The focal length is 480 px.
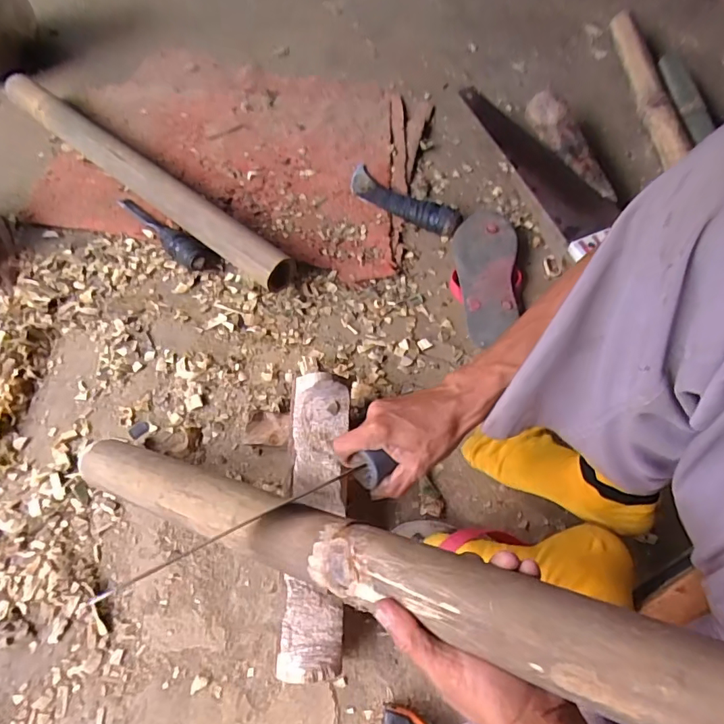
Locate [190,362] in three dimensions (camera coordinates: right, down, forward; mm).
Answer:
(-234, 0, 649)

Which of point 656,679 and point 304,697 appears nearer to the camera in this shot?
point 656,679

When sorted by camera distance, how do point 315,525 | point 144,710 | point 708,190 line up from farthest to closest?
point 144,710, point 315,525, point 708,190

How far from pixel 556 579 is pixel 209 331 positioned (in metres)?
0.520

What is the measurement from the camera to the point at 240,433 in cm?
61.0

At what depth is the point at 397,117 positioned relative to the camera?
2.669ft

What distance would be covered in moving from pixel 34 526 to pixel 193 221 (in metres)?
0.437

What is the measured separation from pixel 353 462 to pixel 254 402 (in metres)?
0.243

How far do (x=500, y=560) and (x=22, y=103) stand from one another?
103.5 cm

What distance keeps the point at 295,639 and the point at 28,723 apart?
278 mm

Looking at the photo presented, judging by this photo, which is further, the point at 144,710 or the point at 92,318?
the point at 92,318

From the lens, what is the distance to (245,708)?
0.487m

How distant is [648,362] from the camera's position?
9.60 inches

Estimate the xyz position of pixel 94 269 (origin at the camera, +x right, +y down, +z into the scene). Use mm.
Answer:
(-400, -138, 712)

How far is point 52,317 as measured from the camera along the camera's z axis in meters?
0.670

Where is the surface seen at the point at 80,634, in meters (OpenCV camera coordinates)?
(-0.300, 0.291, 0.509)

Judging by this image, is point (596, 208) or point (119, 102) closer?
point (596, 208)

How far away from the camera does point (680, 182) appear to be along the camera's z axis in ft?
0.679

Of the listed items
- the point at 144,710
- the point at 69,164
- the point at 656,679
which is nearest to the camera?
the point at 656,679

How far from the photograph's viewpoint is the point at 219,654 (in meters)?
0.508

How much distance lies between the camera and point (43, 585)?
1.718 feet

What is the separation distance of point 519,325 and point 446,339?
0.876 ft

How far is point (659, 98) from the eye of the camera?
764mm
